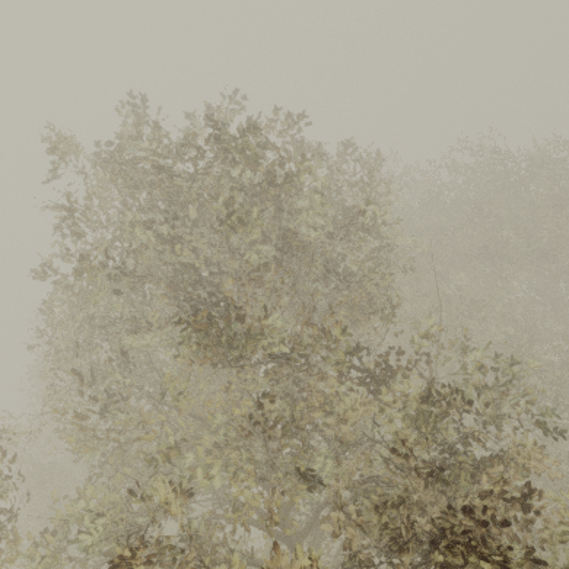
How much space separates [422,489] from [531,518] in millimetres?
1365

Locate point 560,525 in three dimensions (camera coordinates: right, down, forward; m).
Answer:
(3.34, 2.91, 5.90)

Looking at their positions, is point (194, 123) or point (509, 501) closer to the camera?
point (509, 501)

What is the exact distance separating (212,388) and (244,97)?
5324 mm

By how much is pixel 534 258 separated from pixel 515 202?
2.51 m

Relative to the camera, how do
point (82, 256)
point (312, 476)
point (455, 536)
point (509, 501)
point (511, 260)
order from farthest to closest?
point (511, 260) > point (82, 256) > point (509, 501) > point (312, 476) > point (455, 536)

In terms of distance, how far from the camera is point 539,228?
17.4 metres

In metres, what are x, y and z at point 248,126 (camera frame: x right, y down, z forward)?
(-0.47, -2.03, 5.85)

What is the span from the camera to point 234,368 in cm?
575

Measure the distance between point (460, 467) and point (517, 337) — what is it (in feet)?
34.3

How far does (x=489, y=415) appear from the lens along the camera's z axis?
25.9 ft

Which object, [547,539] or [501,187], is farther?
[501,187]

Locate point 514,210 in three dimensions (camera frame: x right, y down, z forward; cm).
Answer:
(942, -311, 1944)

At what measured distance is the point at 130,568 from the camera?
14.8ft

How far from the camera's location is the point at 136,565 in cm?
450

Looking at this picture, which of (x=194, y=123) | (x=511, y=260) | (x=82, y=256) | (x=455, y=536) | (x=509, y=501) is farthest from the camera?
(x=511, y=260)

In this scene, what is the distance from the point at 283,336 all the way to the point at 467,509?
2637 millimetres

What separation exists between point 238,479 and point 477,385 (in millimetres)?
3838

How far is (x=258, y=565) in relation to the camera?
8.88 meters

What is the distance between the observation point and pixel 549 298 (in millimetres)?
20824

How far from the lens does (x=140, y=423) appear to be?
22.8 ft

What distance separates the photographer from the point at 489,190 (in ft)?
61.5

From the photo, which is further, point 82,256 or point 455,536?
point 82,256
